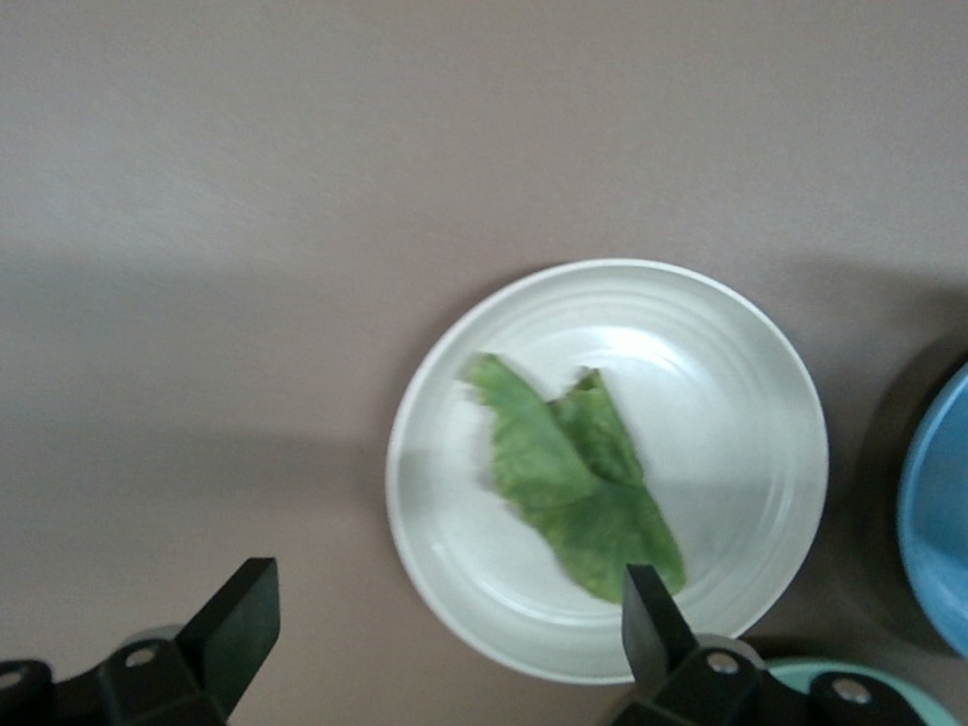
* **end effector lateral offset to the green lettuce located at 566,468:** right 4 cm
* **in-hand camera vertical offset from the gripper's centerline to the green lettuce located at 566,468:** up 1 cm
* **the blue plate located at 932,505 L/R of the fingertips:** right
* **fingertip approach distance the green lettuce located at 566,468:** 9 cm
